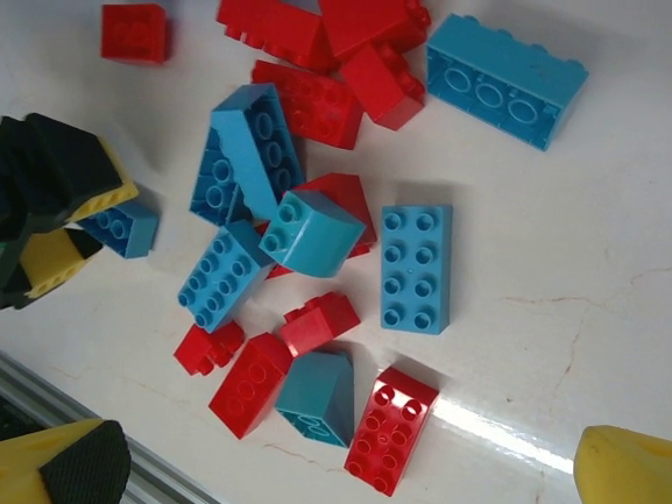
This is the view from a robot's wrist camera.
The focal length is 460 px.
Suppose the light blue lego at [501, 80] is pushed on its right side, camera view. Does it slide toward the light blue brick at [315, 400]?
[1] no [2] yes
2
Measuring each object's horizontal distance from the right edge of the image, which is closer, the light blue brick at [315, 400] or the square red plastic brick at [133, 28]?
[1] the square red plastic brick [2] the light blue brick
2
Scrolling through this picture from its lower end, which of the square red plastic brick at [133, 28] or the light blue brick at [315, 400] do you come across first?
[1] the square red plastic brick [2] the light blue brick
2
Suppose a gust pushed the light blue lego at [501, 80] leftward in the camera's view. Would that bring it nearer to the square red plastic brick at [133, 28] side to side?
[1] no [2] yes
2
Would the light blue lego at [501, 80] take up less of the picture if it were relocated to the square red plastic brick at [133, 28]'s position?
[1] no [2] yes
2
